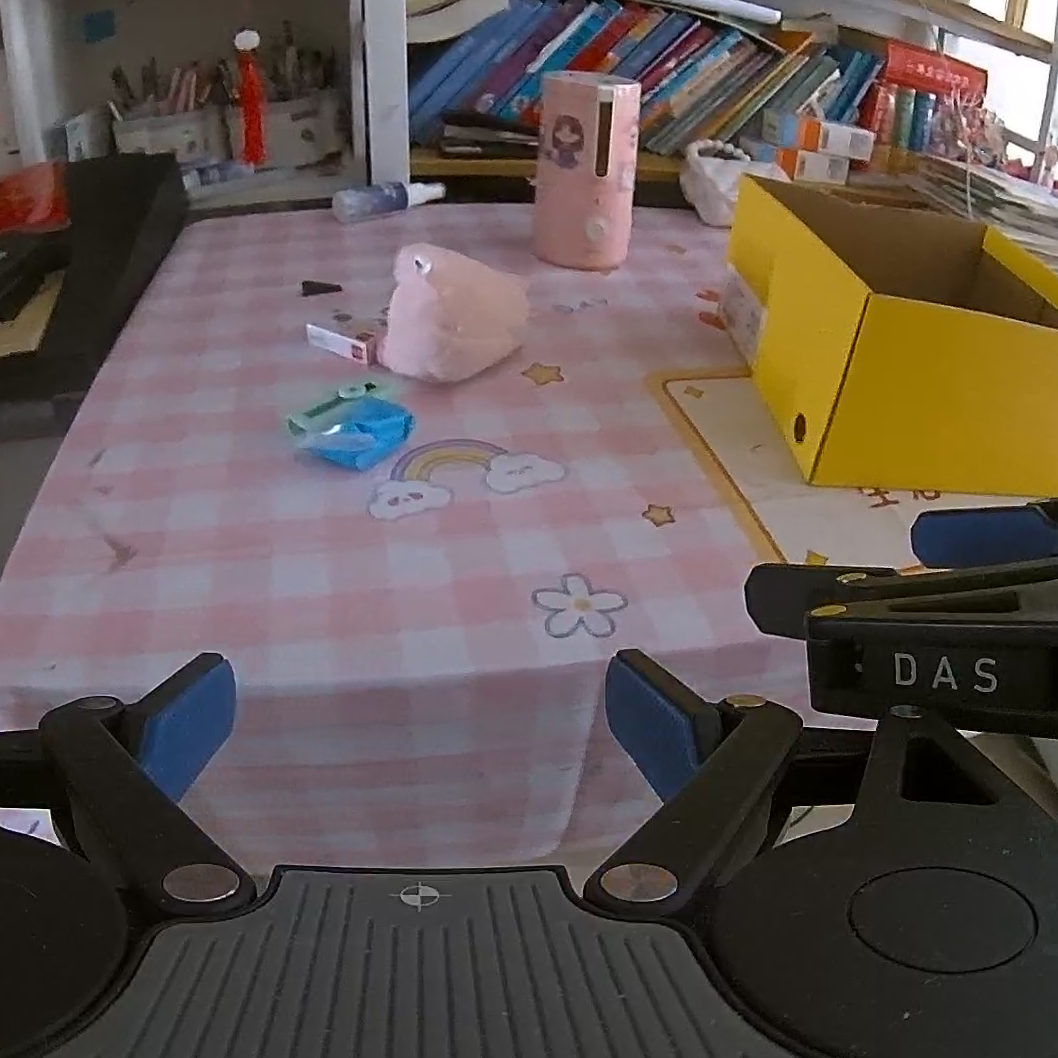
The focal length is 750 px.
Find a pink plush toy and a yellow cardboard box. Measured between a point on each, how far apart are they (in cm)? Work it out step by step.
Pink plush toy: pixel (456, 319), depth ≈ 41.5 cm
Yellow cardboard box: pixel (911, 351), depth ≈ 31.9 cm
Difference across the image ≈ 23.1 cm
Depth difference = 41.5 - 31.9 = 9.6 cm
Total distance = √(difference across the image² + depth difference²) = √(23.1² + 9.6²) = 25.0 cm
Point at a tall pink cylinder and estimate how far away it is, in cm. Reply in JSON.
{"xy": [589, 112], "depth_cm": 52.7}
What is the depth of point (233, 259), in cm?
63.5
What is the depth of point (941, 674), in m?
0.102
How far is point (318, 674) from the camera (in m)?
0.287
